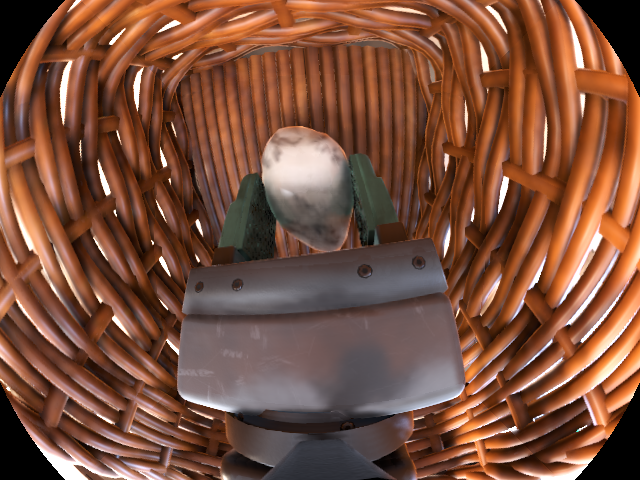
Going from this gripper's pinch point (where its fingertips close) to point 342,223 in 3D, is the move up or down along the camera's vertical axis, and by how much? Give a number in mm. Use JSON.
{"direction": "down", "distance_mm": 23}

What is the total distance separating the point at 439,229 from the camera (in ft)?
0.475

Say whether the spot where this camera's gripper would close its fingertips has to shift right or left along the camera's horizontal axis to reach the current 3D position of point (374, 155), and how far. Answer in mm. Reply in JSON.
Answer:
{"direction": "right", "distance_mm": 53}

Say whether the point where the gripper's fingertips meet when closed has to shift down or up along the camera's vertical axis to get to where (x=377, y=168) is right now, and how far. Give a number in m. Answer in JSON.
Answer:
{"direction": "up", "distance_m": 0.029}

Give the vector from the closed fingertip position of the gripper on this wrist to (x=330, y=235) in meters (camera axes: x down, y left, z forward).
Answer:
(0.030, -0.013, 0.002)

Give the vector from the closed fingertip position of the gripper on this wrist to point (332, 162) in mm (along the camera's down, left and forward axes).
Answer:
(-7, -14, -23)

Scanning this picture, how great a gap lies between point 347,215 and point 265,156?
59mm

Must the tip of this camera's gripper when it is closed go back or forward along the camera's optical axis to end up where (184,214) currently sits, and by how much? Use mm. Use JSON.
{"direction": "forward", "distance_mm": 23}

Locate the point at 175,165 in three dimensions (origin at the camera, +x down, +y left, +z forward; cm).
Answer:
(-6.0, 11.5, 13.4)

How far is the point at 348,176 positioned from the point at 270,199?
1.78 inches

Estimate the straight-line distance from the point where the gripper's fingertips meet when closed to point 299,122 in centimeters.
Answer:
6.5

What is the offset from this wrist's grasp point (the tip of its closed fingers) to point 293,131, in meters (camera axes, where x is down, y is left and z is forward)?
(-0.029, 0.008, -0.017)

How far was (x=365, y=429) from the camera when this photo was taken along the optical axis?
0.036 meters

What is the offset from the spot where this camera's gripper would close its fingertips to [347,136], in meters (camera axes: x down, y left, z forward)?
(-0.051, -0.029, 0.029)

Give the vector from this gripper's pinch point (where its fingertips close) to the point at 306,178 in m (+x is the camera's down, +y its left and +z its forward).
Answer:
(0.002, 0.000, -0.022)

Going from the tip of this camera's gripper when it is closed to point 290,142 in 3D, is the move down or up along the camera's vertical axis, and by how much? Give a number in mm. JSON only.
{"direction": "up", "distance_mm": 20}

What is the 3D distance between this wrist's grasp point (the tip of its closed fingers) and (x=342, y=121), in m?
0.070

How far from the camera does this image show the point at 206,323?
0.061 meters

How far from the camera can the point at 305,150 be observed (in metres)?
0.103

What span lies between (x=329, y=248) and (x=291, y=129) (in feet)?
0.257
